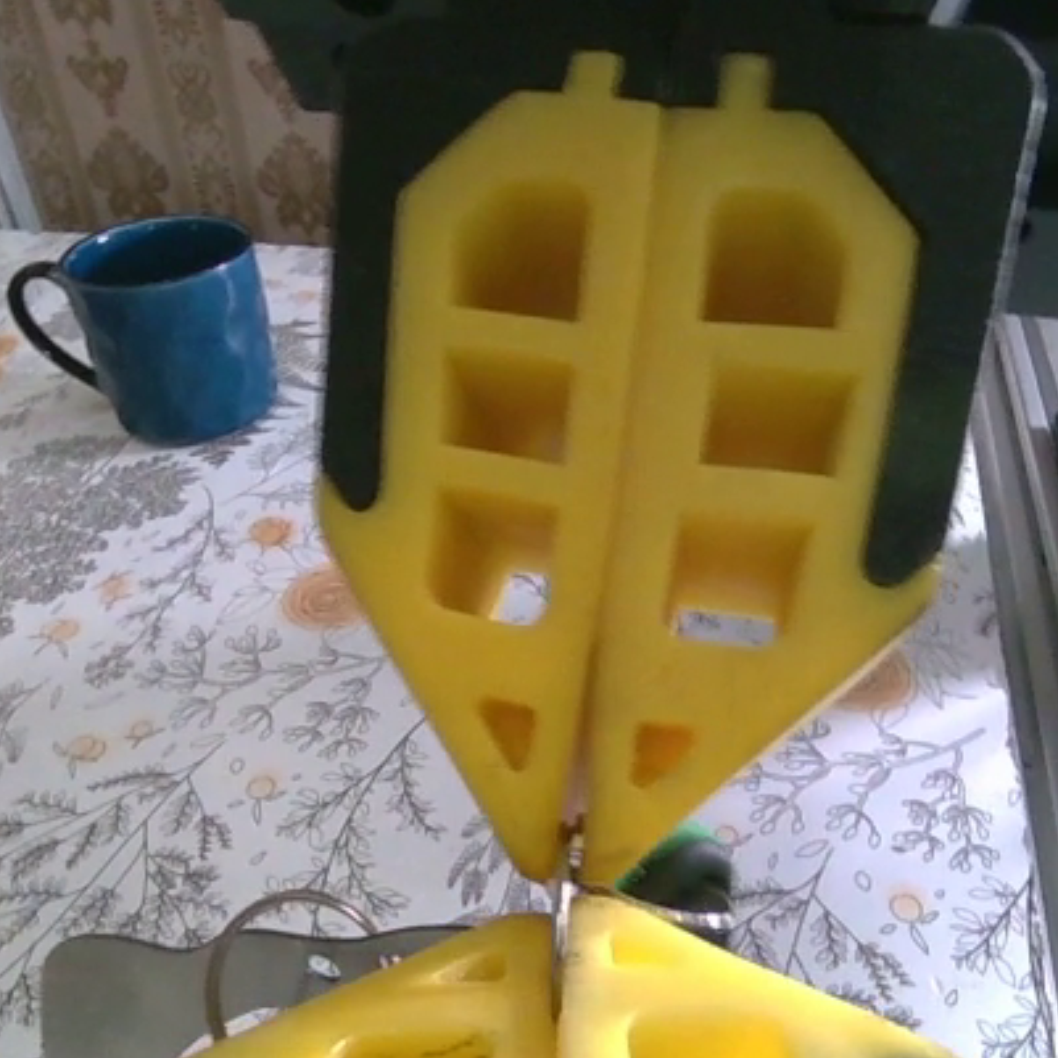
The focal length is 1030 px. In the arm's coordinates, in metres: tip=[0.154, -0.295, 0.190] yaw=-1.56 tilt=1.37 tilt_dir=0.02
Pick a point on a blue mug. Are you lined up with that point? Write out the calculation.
Blue mug: pixel (164, 291)
Spot straight below the gripper: (559, 960)
Offset right in the picture ≈ -0.172 m
Offset up in the picture ≈ 0.377 m
Picture right, in the arm's axes = (cos(yaw), sin(yaw)) = (cos(-1.56), sin(-1.56)) = (0.011, -1.000)
Picture up, in the arm's axes = (-sin(yaw), cos(yaw)) = (1.000, 0.011)
Move = offset right × picture right + offset up × picture up = -0.172 × (0.011, -1.000) + 0.377 × (1.000, 0.011) = (0.375, 0.176) m
Target = tip + move = (0.154, -0.295) + (0.375, 0.176) = (0.529, -0.119) m
Distance to move = √(0.375² + 0.176²) = 0.414 m
Lined up (within 0.02 m)? 0.414 ≥ 0.02, so no
